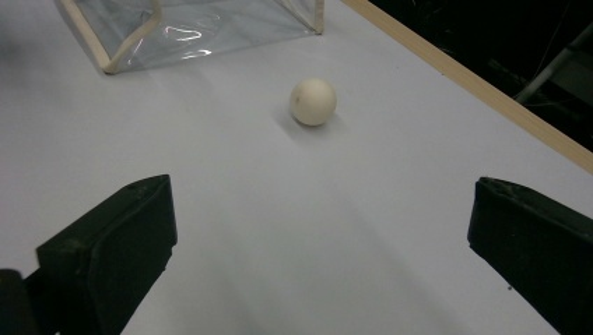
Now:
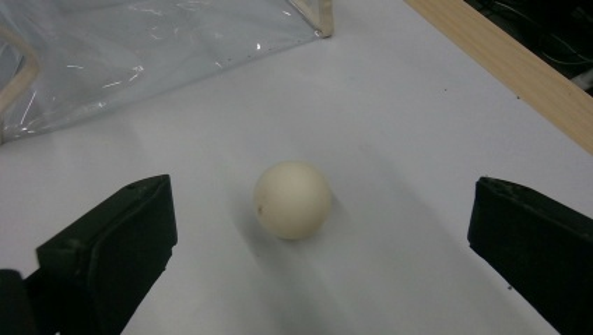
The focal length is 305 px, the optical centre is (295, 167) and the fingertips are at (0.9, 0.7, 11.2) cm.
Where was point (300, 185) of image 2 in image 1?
[320, 87]
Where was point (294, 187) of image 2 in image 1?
[317, 88]
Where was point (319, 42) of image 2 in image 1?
[314, 37]
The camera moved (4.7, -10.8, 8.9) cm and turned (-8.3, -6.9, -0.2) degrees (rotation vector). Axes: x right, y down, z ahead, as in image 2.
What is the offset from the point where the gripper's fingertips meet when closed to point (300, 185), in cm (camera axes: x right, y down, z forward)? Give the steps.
Match in image 1: (320, 87)
Lens distortion: small
Corrected for the turn = (320, 87) rotated by (8.3, 6.9, 0.2) degrees = (360, 36)
Shift in y = 36 - 185 = -149 px
Pixels from centre = 36 - 167 = -131 px
Depth = (focal length * move down - pixels from centre * move ahead) / shift = (305 * (-10.8) - (-131) * 8.9) / (-149) = (-3294 - (-1165.9)) / (-149) = -2128.1 / (-149) = 14.3 cm
Right of the camera = (x - centre x) * depth / focal length = (300 - 295) * 14.3 / 305 = 0.2 cm
Down from the camera = (y - centre y) * depth / focal length = (185 - 167) * 14.3 / 305 = 0.8 cm
Offset = (right, down, depth) - fingertips = (0.2, 0.8, 14.3) - (0.9, 0.7, 11.2) = (-0.7, 0.1, 3.1) cm
If I closed now, would that point be between the fingertips? no
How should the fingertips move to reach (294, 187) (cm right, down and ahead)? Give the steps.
Match in image 1: (317, 88)
Lens distortion: small
Corrected for the turn = (317, 88) rotated by (8.3, 6.9, 0.2) degrees = (357, 37)
Shift in y = 37 - 187 = -150 px
Pixels from centre = 37 - 167 = -130 px
Depth = (focal length * move down - pixels from centre * move ahead) / shift = (305 * (-10.8) - (-130) * 8.9) / (-150) = (-3294 - (-1157)) / (-150) = -2137 / (-150) = 14.2 cm
Right of the camera = (x - centre x) * depth / focal length = (294 - 295) * 14.2 / 305 = 0.0 cm
Down from the camera = (y - centre y) * depth / focal length = (187 - 167) * 14.2 / 305 = 0.9 cm
Offset = (right, down, depth) - fingertips = (0.0, 0.9, 14.2) - (0.9, 0.7, 11.2) = (-0.9, 0.2, 3.0) cm
If I closed now, would that point be between the fingertips? no
